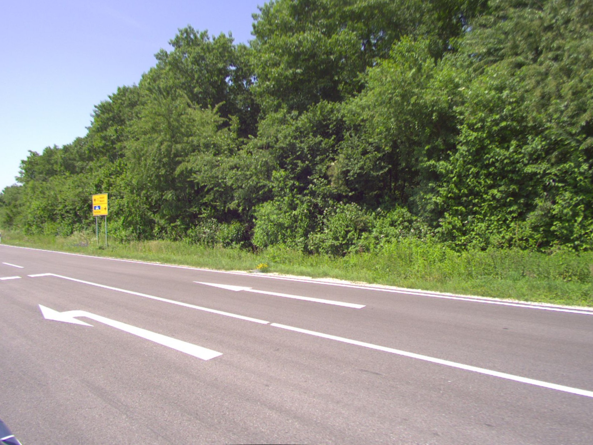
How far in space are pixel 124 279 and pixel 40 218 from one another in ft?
128

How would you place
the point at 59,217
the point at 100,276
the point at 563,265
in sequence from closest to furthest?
the point at 563,265, the point at 100,276, the point at 59,217

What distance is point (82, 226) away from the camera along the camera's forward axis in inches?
1296

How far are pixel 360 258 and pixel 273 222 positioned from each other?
535 centimetres

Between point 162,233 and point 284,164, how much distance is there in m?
10.8

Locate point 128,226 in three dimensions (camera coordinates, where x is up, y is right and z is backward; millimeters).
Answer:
(-265, -12089, -25821)

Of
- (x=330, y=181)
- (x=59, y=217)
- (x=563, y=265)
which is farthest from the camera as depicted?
(x=59, y=217)

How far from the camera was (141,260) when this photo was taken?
55.8 ft

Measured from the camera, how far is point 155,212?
26.5 m

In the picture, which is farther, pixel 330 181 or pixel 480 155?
pixel 330 181

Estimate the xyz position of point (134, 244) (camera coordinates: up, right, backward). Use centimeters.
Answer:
(-126, -944, -2094)

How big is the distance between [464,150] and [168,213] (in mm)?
17293

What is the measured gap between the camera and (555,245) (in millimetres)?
10726

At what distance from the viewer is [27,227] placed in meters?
46.7

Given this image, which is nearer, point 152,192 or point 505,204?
point 505,204

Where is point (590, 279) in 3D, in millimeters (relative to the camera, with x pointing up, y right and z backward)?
(-1220, 6433, -8606)

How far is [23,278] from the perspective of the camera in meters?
10.6

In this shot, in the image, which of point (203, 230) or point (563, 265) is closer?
point (563, 265)

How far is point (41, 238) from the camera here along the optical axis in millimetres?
34606

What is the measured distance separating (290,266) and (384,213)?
4.75 meters

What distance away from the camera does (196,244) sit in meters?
21.5

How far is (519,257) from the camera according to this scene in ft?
32.3

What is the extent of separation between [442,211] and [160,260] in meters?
11.7
